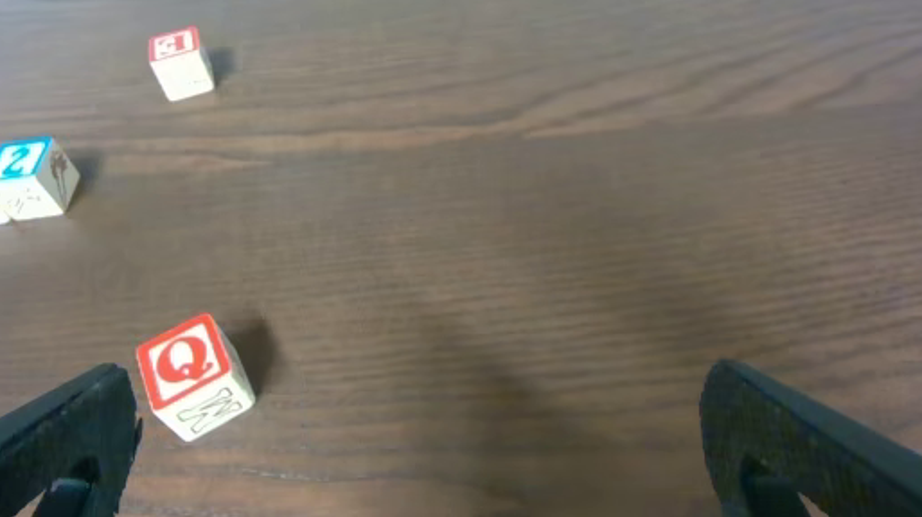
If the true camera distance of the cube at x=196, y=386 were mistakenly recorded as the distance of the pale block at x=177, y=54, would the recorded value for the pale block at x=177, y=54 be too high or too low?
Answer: Too low
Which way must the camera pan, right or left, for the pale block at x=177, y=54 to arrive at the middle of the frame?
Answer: Left
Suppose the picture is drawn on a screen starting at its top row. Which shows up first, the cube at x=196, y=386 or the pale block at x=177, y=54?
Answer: The pale block
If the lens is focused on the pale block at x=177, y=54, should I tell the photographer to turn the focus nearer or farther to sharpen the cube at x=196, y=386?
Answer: Nearer
